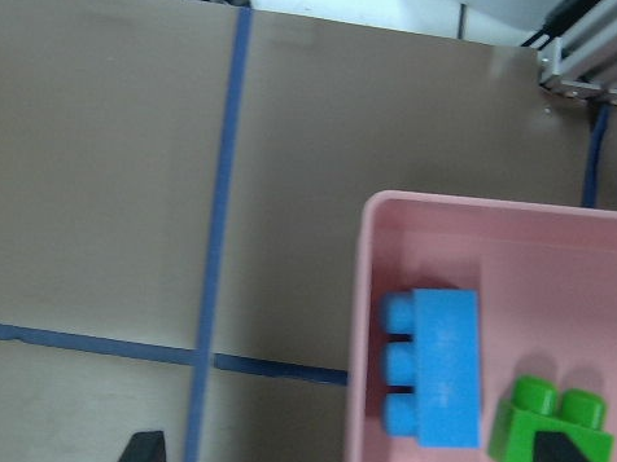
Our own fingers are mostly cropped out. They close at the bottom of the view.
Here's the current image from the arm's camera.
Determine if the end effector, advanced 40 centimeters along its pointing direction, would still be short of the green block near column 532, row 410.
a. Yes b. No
b.
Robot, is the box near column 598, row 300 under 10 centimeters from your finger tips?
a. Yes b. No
b.
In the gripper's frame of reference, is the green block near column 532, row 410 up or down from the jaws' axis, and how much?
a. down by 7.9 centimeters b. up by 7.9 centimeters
a.
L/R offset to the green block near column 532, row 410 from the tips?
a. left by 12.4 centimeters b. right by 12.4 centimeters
b.
